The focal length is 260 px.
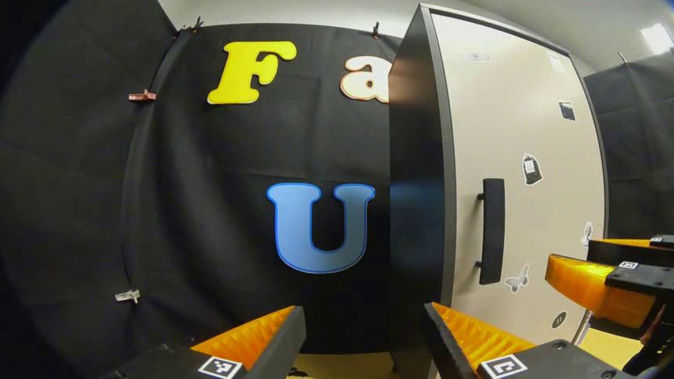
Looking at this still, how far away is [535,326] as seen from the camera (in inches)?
10.96

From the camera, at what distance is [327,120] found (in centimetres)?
77.9

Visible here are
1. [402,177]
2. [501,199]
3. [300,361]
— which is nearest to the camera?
[501,199]

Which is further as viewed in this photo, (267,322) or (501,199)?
(501,199)

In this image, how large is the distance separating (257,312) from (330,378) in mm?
326

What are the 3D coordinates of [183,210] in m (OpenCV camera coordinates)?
(-0.478, 0.071, 0.683)

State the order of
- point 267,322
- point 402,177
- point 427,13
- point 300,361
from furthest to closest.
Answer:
point 300,361
point 402,177
point 427,13
point 267,322

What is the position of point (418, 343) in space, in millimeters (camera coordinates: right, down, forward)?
(131, 301, 342)

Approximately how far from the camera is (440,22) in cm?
33.0

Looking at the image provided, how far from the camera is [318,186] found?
2.445 feet

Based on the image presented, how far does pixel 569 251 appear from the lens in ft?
0.946

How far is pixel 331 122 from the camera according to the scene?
2.558 ft

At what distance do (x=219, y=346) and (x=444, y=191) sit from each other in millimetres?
294

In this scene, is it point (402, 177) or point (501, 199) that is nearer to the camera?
point (501, 199)

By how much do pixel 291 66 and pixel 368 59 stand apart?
0.960 feet

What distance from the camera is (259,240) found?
0.706 meters

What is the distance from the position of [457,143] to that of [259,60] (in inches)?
31.44

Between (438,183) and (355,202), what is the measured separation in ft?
1.468

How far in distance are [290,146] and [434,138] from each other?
0.508m

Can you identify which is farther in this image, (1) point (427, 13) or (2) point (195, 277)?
(2) point (195, 277)

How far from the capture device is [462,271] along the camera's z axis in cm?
28.8

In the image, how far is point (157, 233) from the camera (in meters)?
0.659

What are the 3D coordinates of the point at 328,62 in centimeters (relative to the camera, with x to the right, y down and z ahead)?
(-4.1, -52.4, 81.5)
